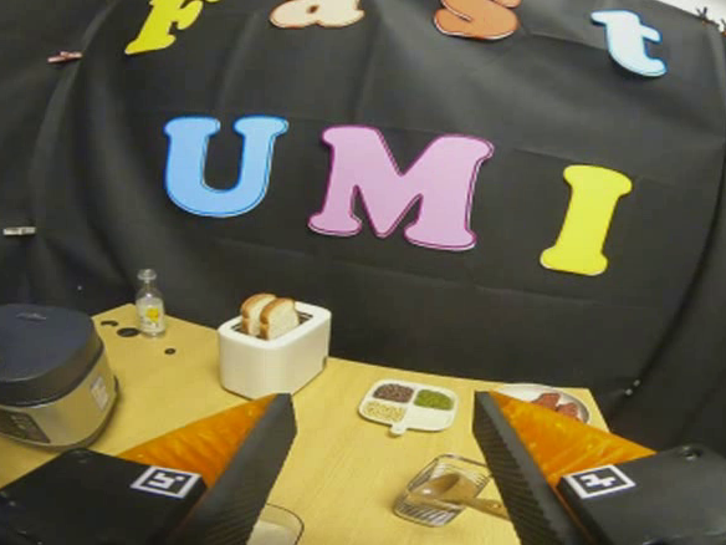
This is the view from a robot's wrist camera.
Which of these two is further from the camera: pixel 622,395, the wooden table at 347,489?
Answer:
pixel 622,395
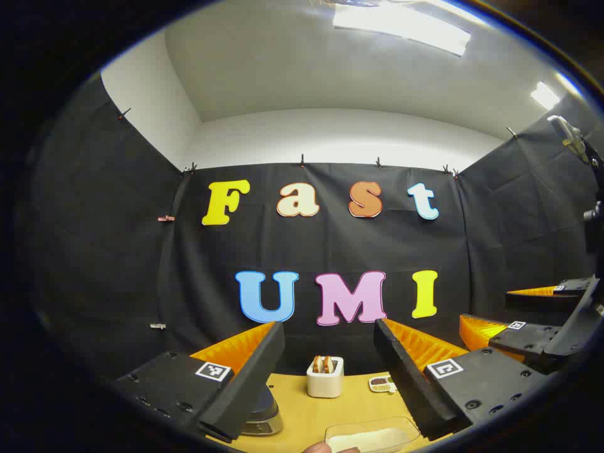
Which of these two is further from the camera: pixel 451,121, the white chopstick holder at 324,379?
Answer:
pixel 451,121
